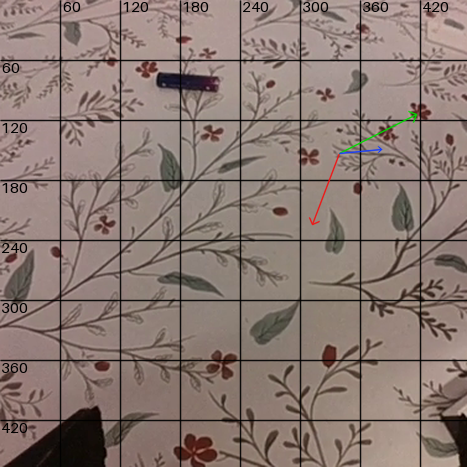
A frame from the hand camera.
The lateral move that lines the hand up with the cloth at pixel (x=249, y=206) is 20 millimeters left.
